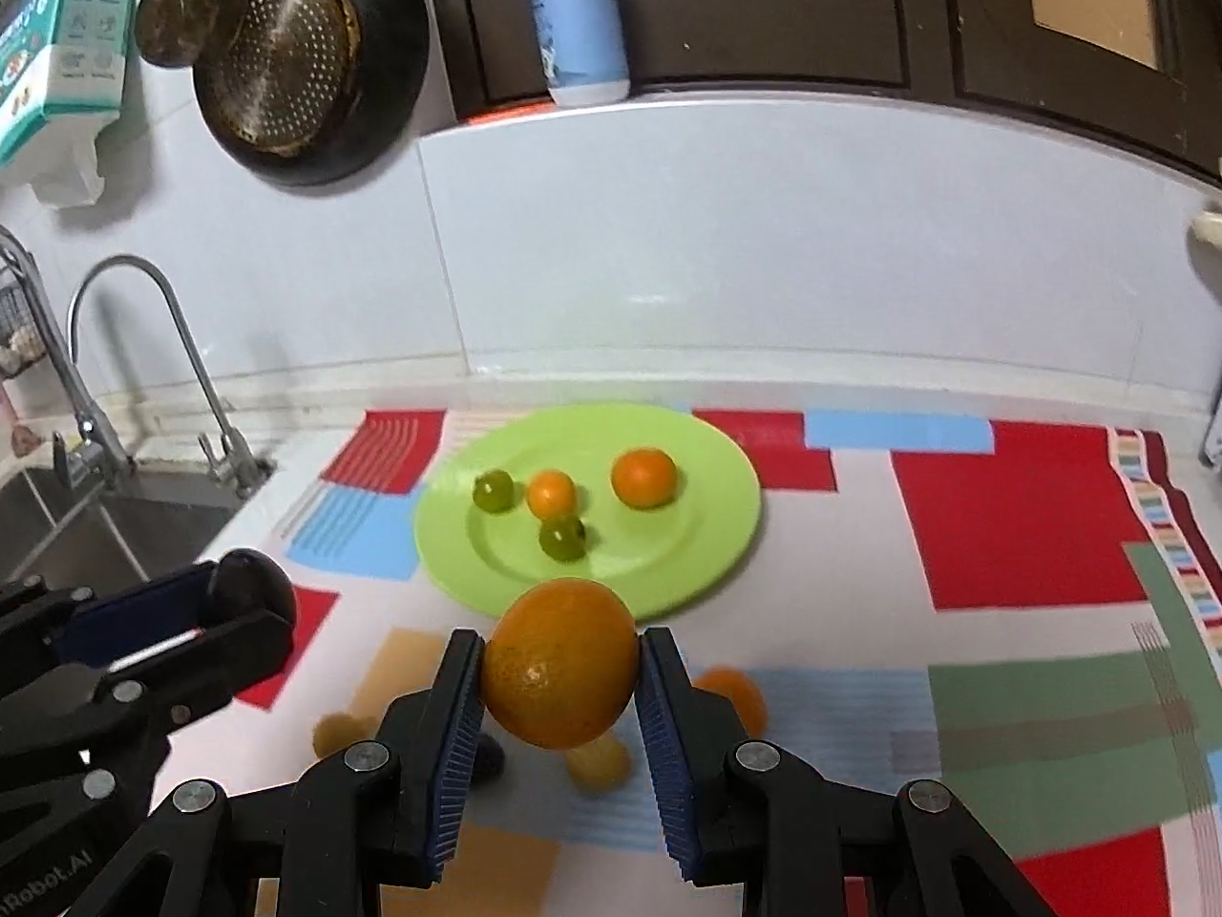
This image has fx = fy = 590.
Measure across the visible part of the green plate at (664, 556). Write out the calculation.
Actual size: about 22.1 cm
Edges: (417, 507), (759, 514)
Apparent size = sqrt((759 - 417)^2 + (514 - 507)^2) = 342 px
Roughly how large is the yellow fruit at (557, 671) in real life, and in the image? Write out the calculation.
Actual size: about 3.4 cm
Edges: (520, 737), (605, 587)
Apparent size = sqrt((605 - 520)^2 + (737 - 587)^2) = 172 px
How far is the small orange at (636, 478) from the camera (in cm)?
37.0
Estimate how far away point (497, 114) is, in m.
0.39
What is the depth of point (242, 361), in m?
0.56
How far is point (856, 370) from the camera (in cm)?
39.8
